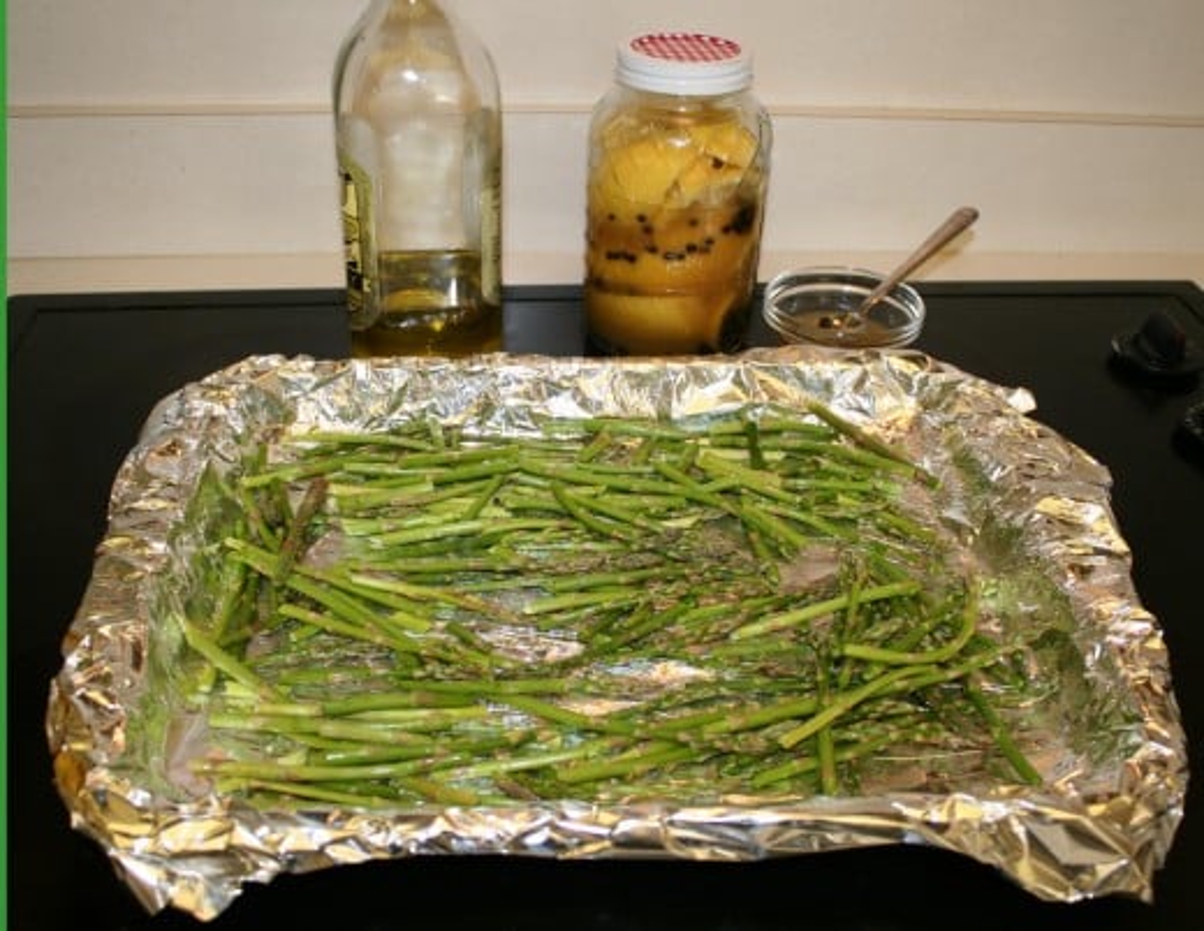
Determine the physical width of the glass jar. Roughly is fine. 0.1 m
What's the overall length of the small glass bowl? Roughly is fine. 0.1 m
how long is the glass jar actually, not in the image
Roughly is fine. 0.2 m
